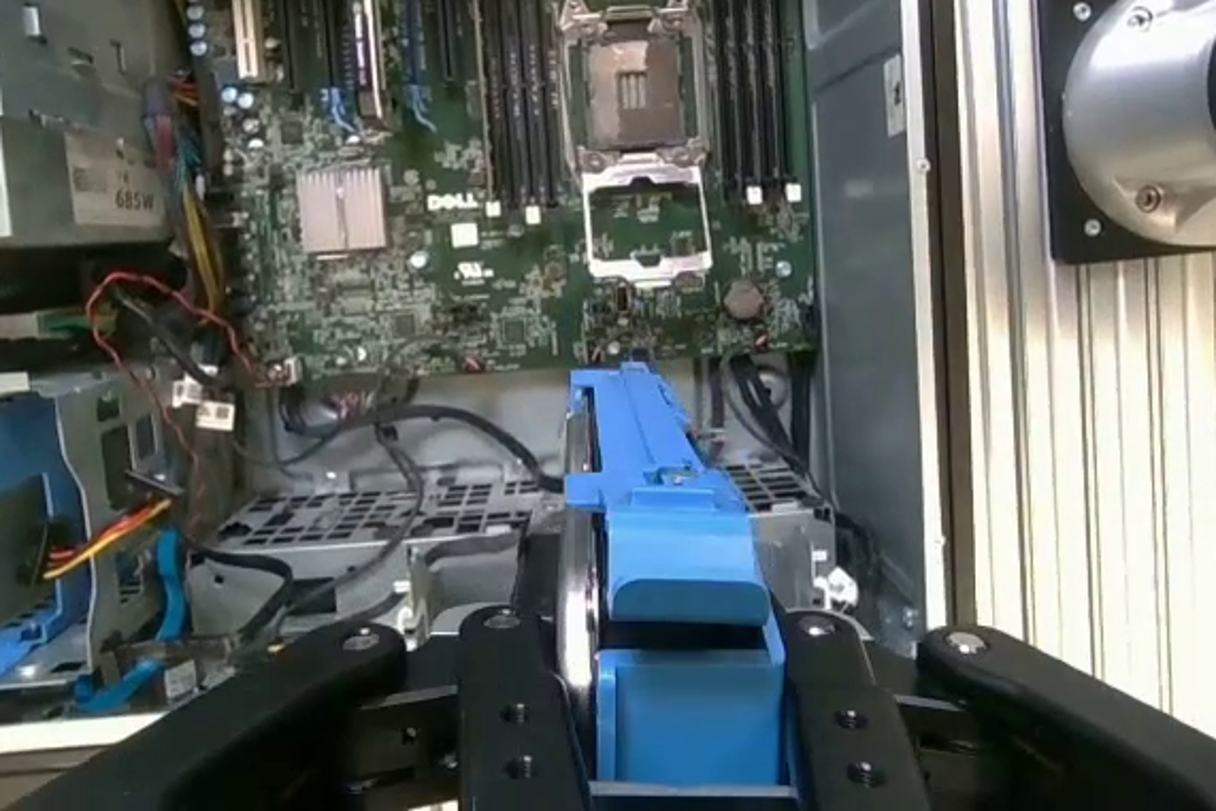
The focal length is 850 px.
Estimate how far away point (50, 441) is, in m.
0.358
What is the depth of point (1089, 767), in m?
0.092
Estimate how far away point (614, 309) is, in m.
0.455
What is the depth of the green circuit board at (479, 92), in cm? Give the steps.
Real size ≈ 30.5 cm
Endpoints: (223, 112), (800, 69)
Size in pixels = √((800 − 223)² + (112 − 69)²) = 579 px
Distance = focal length × real size ÷ size in pixels = 850 × 30.5 ÷ 579 = 44.8 cm
